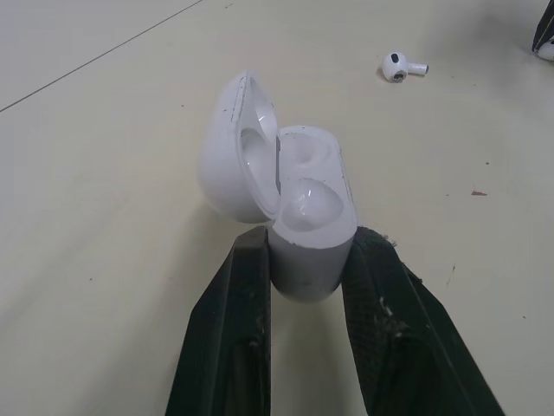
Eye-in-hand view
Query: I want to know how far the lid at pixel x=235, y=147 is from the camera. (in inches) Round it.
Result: ~3 in.
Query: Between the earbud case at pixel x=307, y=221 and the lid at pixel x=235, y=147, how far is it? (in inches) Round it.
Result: ~1 in.
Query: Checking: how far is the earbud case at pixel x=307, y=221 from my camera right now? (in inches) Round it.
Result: ~3 in.
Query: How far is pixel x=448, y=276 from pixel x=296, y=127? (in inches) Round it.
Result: ~3 in.
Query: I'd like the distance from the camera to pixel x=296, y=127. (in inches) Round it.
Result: ~4 in.
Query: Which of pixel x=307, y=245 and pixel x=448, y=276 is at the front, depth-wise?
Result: Pixel x=307, y=245.
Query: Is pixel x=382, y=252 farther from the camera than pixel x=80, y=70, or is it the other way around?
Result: Pixel x=80, y=70.
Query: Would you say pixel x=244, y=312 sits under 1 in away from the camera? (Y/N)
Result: N.
